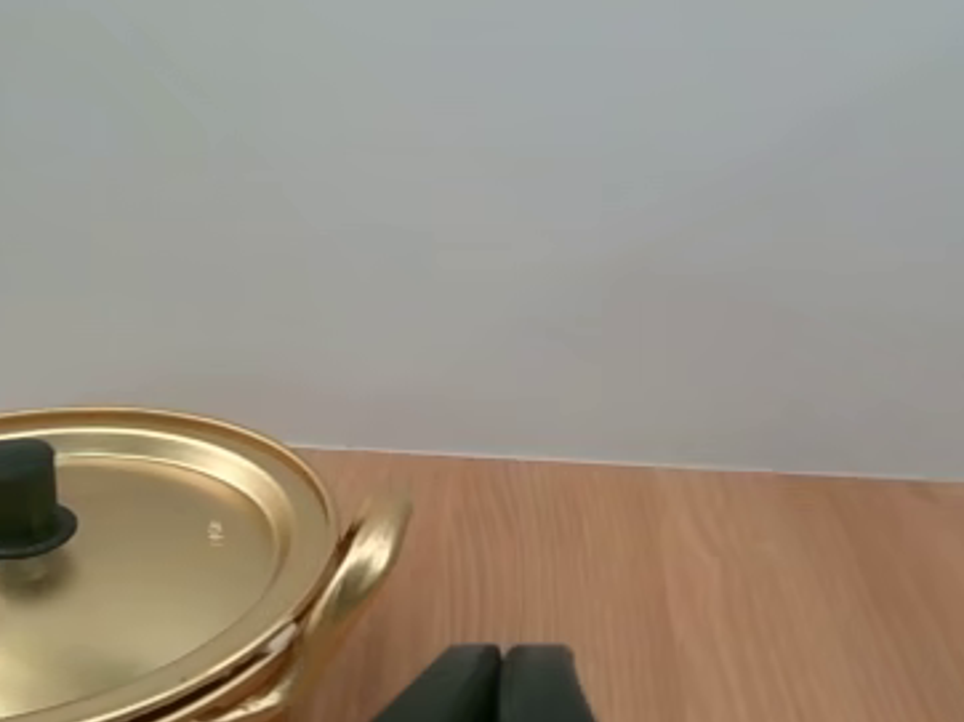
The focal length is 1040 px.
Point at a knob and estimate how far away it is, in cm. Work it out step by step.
Pixel: (19, 515)
Endpoints: (16, 441), (21, 558)
Size in pixels = sqrt((21 - 16)**2 + (558 - 441)**2) = 117 px
Real size ~ 3.1 cm
Distance from the camera = focal length * real size / size in pixels = 1040 * 3.1 / 117 = 27.6 cm
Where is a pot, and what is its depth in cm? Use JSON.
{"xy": [43, 630], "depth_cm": 24.7}
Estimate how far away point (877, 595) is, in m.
0.424
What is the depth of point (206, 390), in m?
0.480
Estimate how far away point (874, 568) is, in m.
0.441
